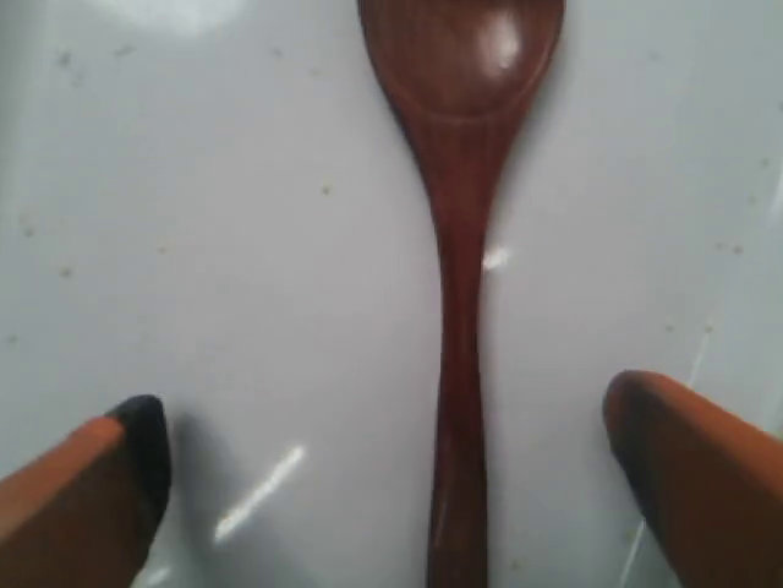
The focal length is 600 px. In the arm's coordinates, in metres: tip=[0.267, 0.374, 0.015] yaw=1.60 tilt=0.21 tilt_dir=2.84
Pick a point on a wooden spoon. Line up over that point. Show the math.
Wooden spoon: at (459, 305)
Where the gripper would land: (389, 400)
Gap right in the picture ≈ 0.014 m
Gap up in the picture ≈ 0.026 m
Picture right, in the arm's axes = (cos(yaw), sin(yaw)) = (cos(1.60), sin(1.60)) = (-0.029, 1.000)
Picture up, in the arm's axes = (-sin(yaw), cos(yaw)) = (-1.000, -0.029)
Move = gap right * picture right + gap up * picture up = 0.014 * (-0.029, 1.000) + 0.026 * (-1.000, -0.029) = (-0.026, 0.013) m
Target = tip + move = (0.267, 0.374) + (-0.026, 0.013) = (0.241, 0.387) m
Distance to move = sqrt((-0.026)^2 + 0.013^2) = 0.029 m
Lined up already (within 0.02 m)? 0.029 >= 0.02, so no
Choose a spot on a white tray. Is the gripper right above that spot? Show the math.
White tray: at (220, 245)
Where the gripper would land: (389, 400)
Gap right in the picture ≈ -0.038 m
Gap up in the picture ≈ 0.036 m
Picture right, in the arm's axes = (cos(yaw), sin(yaw)) = (cos(1.60), sin(1.60)) = (-0.029, 1.000)
Picture up, in the arm's axes = (-sin(yaw), cos(yaw)) = (-1.000, -0.029)
Move = gap right * picture right + gap up * picture up = -0.038 * (-0.029, 1.000) + 0.036 * (-1.000, -0.029) = (-0.035, -0.039) m
Target = tip + move = (0.267, 0.374) + (-0.035, -0.039) = (0.232, 0.335) m
Distance to move = sqrt((-0.035)^2 + (-0.039)^2) = 0.052 m
Lined up (within 0.02 m)? 0.052 >= 0.02, so no
